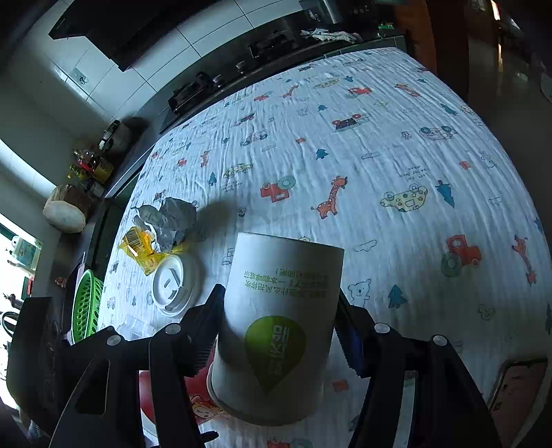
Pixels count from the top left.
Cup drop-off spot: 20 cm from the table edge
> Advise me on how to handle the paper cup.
Grip the paper cup gently around its sides so that it doesn't get crushed.
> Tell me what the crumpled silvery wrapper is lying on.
The crumpled silvery wrapper is lying on the patterned tablecloth.
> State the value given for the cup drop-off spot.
20 cm from the table edge
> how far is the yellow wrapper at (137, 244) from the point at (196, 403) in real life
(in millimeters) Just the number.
233
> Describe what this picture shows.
A dark gripper is at a white paper cup with a green design, above a table covered with a child-themed printed cloth, with wrappers and a white plastic lid nearby and a kitchen stove behind.
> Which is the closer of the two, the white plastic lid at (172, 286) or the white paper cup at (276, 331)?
white paper cup
